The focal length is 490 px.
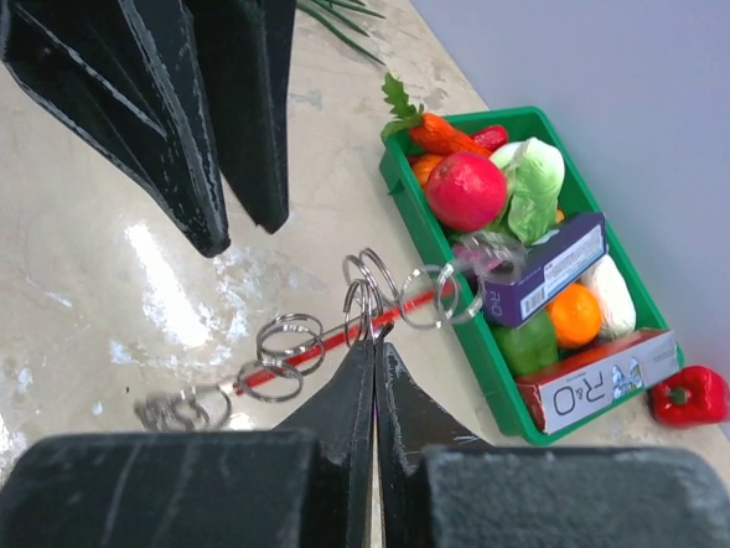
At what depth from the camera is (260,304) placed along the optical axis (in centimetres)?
47.6

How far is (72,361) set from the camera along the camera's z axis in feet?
1.33

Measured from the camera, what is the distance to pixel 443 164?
488 millimetres

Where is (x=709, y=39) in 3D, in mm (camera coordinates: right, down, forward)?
(336, -229, 469)

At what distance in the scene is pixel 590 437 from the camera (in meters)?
0.53

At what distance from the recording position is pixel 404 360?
0.50 metres

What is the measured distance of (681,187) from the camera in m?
0.54

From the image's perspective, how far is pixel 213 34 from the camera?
0.447ft

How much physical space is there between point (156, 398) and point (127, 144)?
12.41 inches

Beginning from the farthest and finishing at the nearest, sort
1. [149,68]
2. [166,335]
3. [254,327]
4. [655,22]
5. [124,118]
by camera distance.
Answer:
[655,22], [254,327], [166,335], [124,118], [149,68]

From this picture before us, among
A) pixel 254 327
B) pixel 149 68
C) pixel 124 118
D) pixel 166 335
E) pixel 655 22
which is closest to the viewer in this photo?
pixel 149 68

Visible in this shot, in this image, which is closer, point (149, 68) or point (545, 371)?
point (149, 68)

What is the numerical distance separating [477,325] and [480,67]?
412mm

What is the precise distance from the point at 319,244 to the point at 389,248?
81 millimetres

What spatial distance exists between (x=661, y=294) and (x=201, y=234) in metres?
0.62

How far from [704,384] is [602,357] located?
0.16 metres

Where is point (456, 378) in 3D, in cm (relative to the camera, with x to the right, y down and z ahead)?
(9.7, 11.1, 50.9)

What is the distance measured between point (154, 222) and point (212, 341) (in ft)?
0.43

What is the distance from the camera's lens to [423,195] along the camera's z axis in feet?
1.69

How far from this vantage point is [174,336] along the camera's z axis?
43.8 centimetres

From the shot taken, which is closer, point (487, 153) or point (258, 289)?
point (258, 289)

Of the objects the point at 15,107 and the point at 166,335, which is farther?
the point at 15,107

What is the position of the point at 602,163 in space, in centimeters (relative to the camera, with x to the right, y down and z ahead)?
(29.6, -13.8, 60.0)
